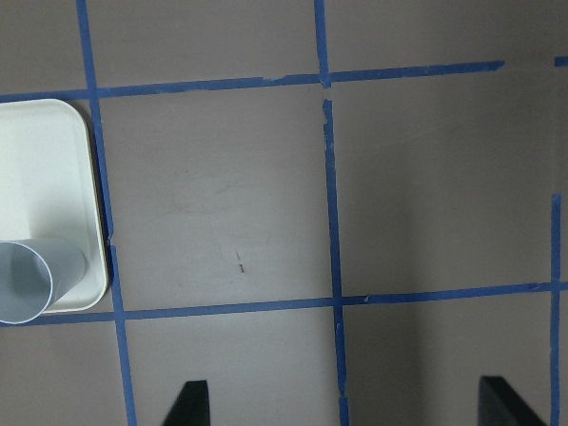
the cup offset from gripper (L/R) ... 30cm to the left
